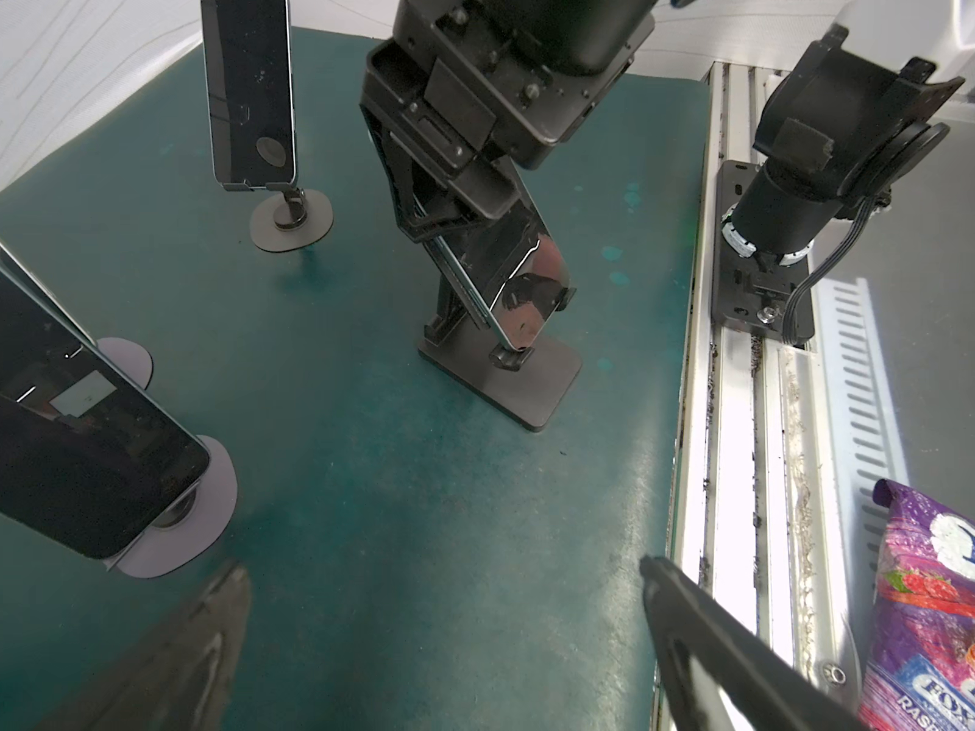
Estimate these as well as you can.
what's the forward distance to the phone at pixel (246,26) from the fingertips along the gripper's pointing direction
Roughly 13.3 inches.

Give the two-axis move, ignoring depth, that centers the gripper on the phone at pixel (246,26).
Left 6.2 inches, up 6.2 inches.

How far apart are the jaw tips and the round-based stand at pixel (275,239)?
Roughly 14.6 inches.

